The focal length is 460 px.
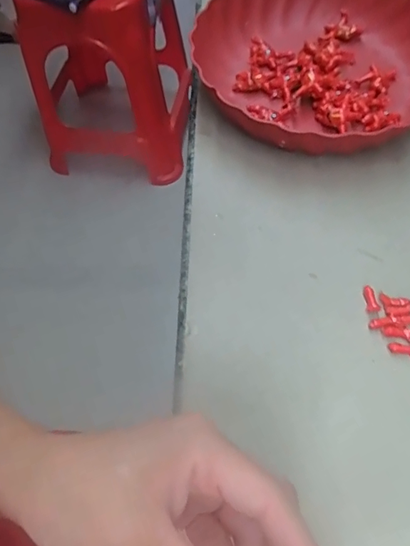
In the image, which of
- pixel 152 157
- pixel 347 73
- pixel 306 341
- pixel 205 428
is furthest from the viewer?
pixel 152 157

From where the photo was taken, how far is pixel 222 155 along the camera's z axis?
408 millimetres

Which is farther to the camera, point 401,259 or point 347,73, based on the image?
point 347,73

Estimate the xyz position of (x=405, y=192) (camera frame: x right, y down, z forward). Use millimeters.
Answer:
(172, -69, 388)

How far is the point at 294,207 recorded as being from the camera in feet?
1.27

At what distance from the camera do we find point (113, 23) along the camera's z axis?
3.151ft

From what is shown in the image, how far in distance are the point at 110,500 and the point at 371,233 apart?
281mm

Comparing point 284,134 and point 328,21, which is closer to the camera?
point 284,134

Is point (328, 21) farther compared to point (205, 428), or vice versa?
point (328, 21)

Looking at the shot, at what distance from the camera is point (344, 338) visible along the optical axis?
0.33 metres

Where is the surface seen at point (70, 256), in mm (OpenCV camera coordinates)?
(-471, -56, 1638)

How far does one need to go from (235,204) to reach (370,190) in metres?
0.12

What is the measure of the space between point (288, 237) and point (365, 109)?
152 millimetres

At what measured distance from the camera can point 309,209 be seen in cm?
38.4

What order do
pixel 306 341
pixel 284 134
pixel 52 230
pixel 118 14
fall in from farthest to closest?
pixel 52 230 > pixel 118 14 > pixel 284 134 > pixel 306 341

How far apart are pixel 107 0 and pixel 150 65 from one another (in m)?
0.16

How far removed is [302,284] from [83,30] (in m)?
0.87

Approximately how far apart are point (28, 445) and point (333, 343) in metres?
0.21

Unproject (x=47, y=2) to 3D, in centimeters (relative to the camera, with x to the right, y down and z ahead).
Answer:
(-31.0, -53.3, 92.1)

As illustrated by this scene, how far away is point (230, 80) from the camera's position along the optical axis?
44.8cm

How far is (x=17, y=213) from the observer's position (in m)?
1.57

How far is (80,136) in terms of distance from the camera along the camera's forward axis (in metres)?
1.25

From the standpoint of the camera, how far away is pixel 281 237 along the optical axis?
37.3 cm
